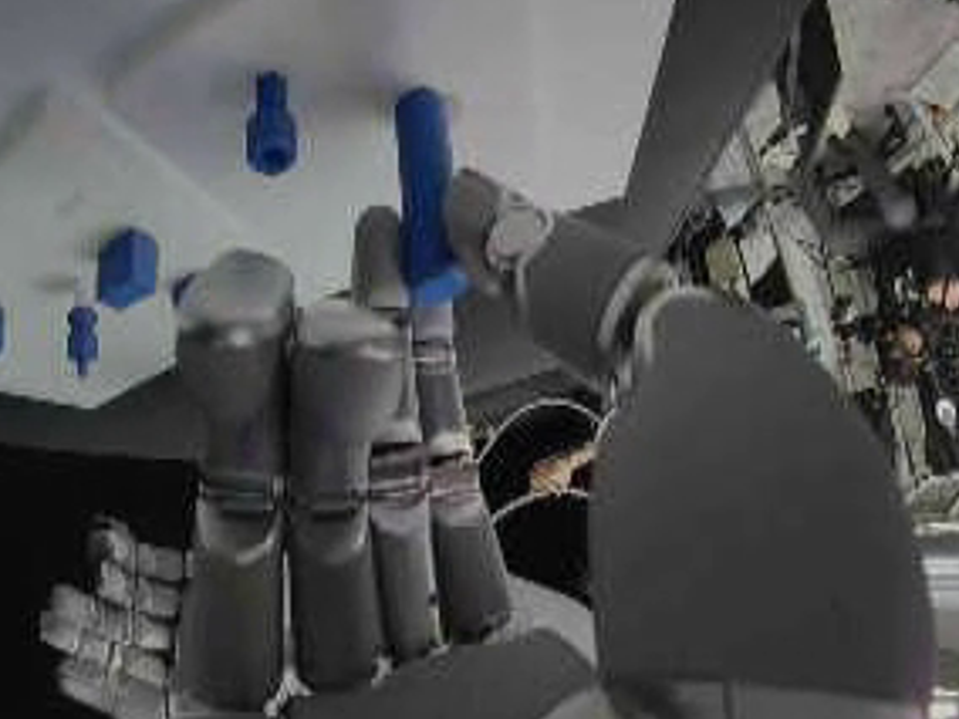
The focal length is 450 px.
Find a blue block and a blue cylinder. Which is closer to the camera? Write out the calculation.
Blue block: pixel (126, 271), depth ≈ 11.6 cm
Blue cylinder: pixel (271, 129), depth ≈ 9.2 cm
Compare the depths: 9.2 < 11.6
Closer: blue cylinder
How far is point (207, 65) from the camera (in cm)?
8.6
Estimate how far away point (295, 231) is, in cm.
16.6
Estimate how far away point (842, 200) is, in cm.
198.4
